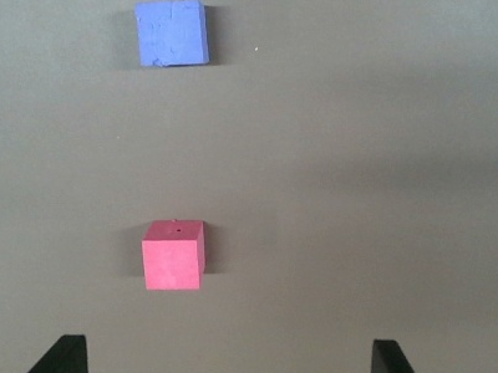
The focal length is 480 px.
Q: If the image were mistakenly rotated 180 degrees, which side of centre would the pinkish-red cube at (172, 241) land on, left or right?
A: right
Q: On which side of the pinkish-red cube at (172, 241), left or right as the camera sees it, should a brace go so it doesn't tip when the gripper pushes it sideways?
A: left
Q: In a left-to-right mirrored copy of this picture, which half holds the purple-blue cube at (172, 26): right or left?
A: right
